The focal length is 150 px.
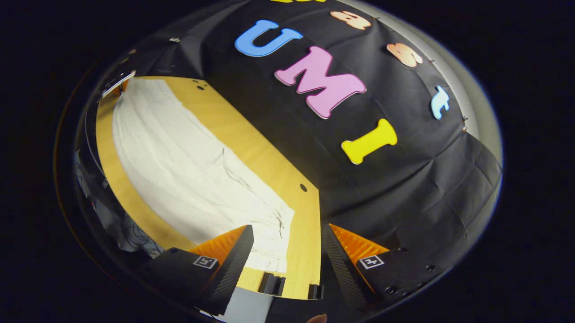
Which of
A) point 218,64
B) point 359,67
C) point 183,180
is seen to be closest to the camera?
point 183,180

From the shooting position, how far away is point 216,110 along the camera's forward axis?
0.615 metres

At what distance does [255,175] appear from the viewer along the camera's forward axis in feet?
1.651

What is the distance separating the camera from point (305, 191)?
73.7 cm

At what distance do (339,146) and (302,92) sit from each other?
35.8 cm

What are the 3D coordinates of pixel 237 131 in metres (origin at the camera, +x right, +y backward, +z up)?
(-0.238, -0.631, 0.179)

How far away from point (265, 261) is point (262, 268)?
24mm

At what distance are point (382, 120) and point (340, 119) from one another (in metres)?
0.228

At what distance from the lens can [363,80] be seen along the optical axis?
50.1 centimetres

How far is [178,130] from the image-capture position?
33.5 cm

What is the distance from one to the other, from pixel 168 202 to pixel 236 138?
1.447 ft

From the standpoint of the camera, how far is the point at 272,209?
1.446ft

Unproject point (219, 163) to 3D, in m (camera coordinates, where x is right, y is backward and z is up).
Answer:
(-0.207, -0.398, 0.007)

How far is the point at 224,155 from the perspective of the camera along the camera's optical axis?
1.440 ft

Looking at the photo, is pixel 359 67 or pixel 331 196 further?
pixel 331 196

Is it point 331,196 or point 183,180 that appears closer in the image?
point 183,180

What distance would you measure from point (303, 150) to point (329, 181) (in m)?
0.267

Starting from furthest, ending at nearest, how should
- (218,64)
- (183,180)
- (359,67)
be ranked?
(218,64), (359,67), (183,180)

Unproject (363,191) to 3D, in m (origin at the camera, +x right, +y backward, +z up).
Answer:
(0.464, -0.800, -0.188)

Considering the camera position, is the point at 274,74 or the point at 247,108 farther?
the point at 247,108

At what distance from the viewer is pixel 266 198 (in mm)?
453

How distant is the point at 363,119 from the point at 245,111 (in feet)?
2.053

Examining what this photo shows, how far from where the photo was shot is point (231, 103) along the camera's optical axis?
740 mm
